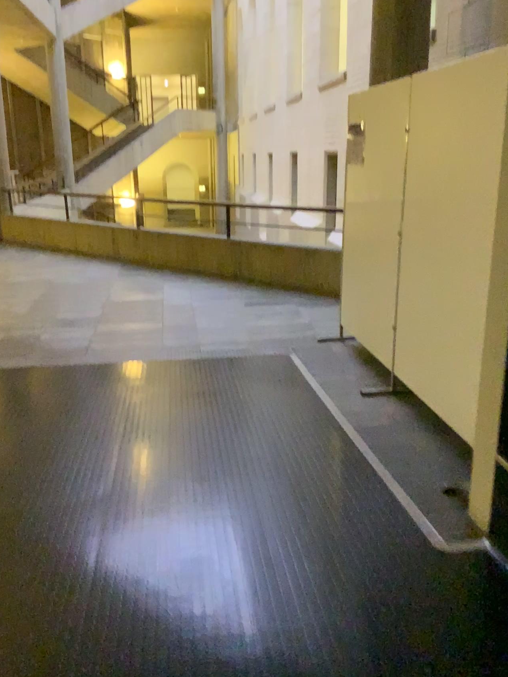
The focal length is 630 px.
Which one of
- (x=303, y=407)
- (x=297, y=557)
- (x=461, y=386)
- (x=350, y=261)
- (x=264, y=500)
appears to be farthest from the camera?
(x=350, y=261)

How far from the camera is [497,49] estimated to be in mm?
2513

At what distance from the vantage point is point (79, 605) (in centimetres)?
196

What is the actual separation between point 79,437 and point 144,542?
1090 millimetres

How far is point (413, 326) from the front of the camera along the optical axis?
374 centimetres

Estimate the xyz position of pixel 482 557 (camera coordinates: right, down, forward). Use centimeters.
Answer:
(78, 75, 220)

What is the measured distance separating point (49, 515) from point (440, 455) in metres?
1.95

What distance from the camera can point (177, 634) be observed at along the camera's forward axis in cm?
183

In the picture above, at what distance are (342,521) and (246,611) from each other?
0.63 m

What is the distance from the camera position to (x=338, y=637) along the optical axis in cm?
181

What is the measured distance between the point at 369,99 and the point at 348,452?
257cm

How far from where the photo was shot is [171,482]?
2773 mm

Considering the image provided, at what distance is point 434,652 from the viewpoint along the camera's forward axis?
1747mm

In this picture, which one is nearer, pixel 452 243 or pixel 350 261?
pixel 452 243

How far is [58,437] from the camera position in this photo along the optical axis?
3233 mm

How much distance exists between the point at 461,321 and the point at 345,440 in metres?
0.83

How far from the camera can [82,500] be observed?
261cm

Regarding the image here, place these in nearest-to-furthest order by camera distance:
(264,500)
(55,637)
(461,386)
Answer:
(55,637) → (264,500) → (461,386)

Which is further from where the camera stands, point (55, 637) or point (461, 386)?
point (461, 386)

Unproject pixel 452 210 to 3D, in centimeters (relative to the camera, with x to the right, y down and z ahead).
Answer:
(99, -64, 316)

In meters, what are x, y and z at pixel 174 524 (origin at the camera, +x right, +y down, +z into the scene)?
(-0.30, 0.71, 2.43)

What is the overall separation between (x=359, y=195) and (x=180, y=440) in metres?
2.33

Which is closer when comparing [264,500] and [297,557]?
[297,557]
